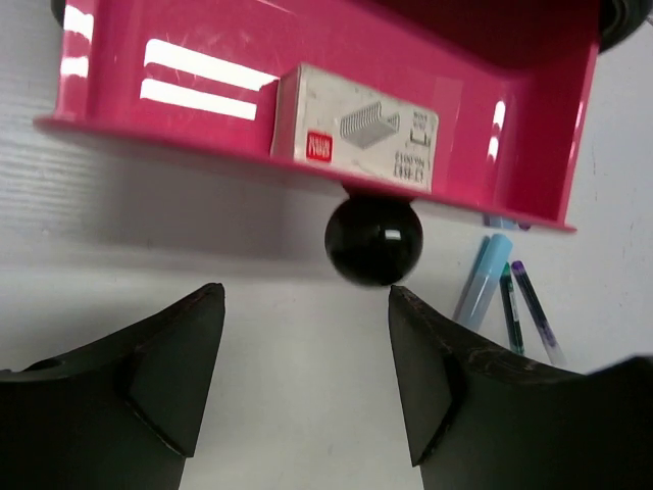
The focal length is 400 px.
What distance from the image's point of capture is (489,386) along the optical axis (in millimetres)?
60

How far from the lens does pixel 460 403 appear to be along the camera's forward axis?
0.072m

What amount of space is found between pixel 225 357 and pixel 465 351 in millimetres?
191

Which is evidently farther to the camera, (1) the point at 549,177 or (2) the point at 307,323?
(2) the point at 307,323

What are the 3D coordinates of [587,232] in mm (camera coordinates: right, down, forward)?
(321, -20, 473)

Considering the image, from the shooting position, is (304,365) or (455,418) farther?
(304,365)

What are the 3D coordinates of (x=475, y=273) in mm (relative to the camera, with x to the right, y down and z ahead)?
(144, 22, 366)

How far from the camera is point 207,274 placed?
0.789ft

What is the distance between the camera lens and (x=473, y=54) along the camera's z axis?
0.173 meters

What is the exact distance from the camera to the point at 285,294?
268 mm

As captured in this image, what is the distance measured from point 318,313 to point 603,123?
1.509 feet

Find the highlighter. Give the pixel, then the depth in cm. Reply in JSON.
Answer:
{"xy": [482, 280], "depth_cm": 35.4}

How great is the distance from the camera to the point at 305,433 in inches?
10.91

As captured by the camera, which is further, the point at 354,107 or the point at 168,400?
the point at 354,107

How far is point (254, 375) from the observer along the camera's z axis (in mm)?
257

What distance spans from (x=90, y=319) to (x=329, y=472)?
19.5 centimetres

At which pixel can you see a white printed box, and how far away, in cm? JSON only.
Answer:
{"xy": [353, 131], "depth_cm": 12.3}

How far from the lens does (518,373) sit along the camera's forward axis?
0.069 meters

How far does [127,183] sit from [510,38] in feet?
0.655
